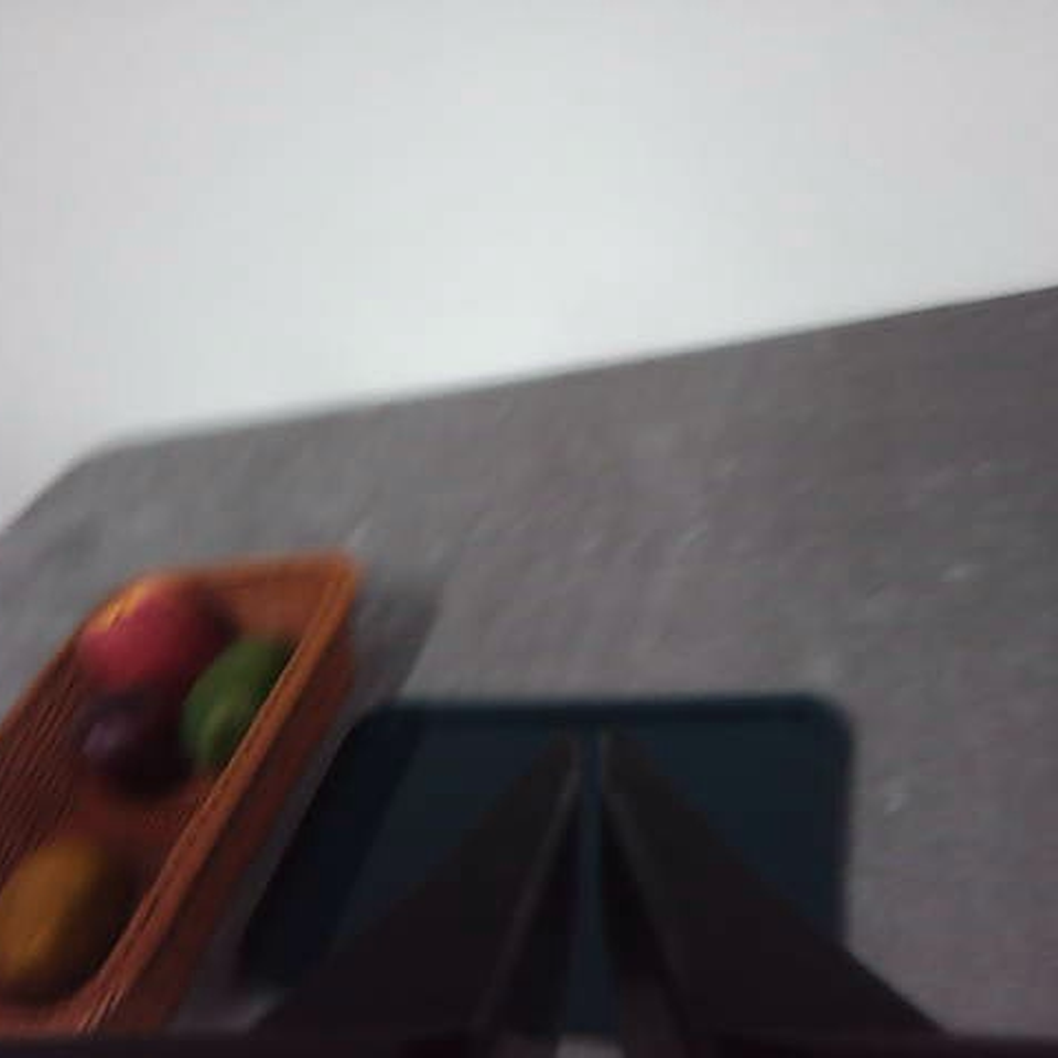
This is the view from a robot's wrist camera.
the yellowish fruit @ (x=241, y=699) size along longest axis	6.9 centimeters.
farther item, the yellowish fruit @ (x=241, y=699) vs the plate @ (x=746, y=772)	The yellowish fruit.
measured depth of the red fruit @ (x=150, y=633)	57.0 centimeters.
